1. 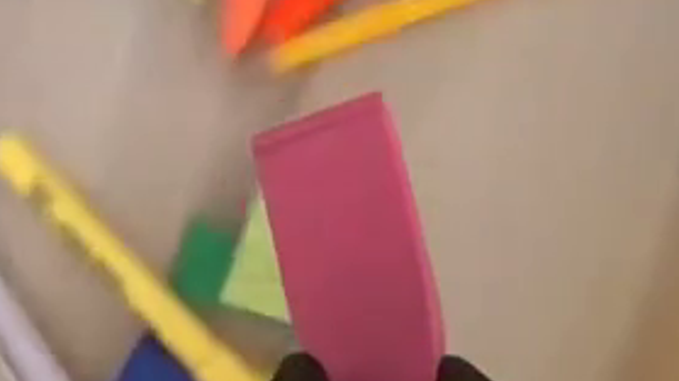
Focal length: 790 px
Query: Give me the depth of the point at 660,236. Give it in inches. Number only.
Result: 9.2
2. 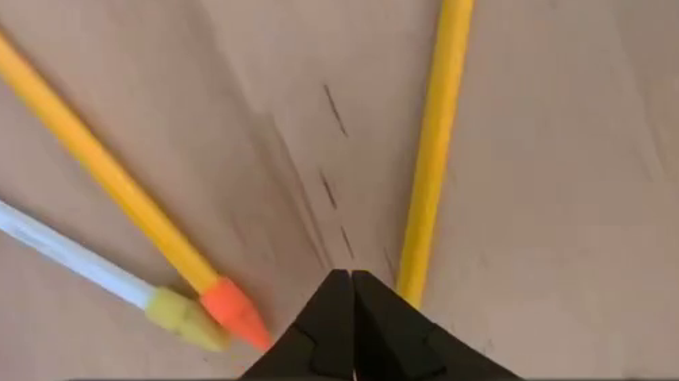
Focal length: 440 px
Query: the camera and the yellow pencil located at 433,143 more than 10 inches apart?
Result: no
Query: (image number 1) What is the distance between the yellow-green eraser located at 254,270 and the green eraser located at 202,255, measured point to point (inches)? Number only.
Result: 0.6
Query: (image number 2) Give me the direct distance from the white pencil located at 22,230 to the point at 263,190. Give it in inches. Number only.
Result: 2.8
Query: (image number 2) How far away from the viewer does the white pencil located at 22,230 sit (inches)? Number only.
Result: 4.7
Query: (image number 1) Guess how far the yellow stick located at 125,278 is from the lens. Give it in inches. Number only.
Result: 7.9
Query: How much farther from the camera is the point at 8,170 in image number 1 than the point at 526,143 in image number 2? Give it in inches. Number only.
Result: 3.2
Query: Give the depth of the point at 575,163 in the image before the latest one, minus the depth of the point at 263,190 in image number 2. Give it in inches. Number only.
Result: 4.2
